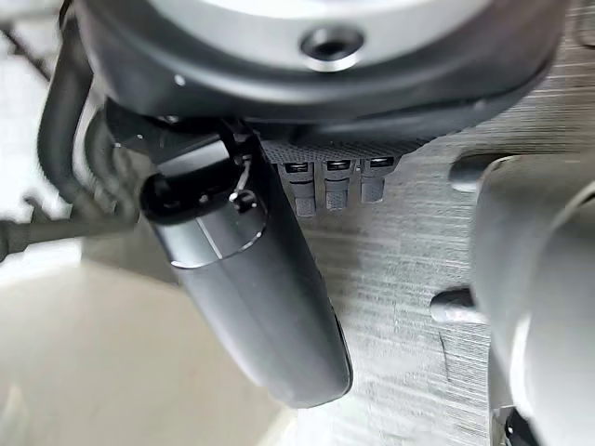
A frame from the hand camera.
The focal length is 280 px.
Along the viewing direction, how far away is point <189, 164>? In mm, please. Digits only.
66
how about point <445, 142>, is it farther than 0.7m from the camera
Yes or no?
No.
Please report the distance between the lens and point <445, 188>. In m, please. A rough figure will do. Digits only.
0.55
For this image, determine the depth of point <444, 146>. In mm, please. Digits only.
530
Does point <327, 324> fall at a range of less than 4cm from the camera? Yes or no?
No.
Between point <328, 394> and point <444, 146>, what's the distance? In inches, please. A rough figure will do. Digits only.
22
